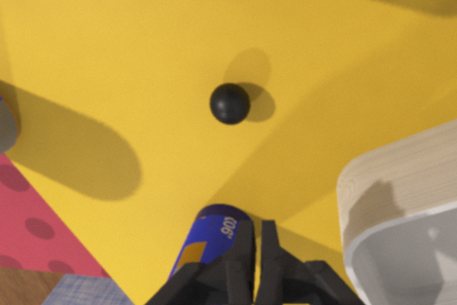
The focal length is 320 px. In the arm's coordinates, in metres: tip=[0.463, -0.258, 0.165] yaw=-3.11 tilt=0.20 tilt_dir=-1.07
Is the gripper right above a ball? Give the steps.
Ball: pixel (229, 103)
Spot straight below the gripper: (279, 128)
Gap right in the picture ≈ -0.027 m
Gap up in the picture ≈ 0.027 m
Picture right, in the arm's axes = (cos(yaw), sin(yaw)) = (cos(-3.11), sin(-3.11)) = (-1.000, -0.032)
Picture up, in the arm's axes = (-sin(yaw), cos(yaw)) = (0.032, -1.000)
Move = gap right * picture right + gap up * picture up = -0.027 * (-1.000, -0.032) + 0.027 * (0.032, -1.000) = (0.028, -0.026) m
Goal = tip + move = (0.463, -0.258) + (0.028, -0.026) = (0.491, -0.284) m
Length of the move = sqrt(0.028^2 + (-0.026)^2) = 0.038 m
Lined up (within 0.02 m)? 0.038 >= 0.02, so no
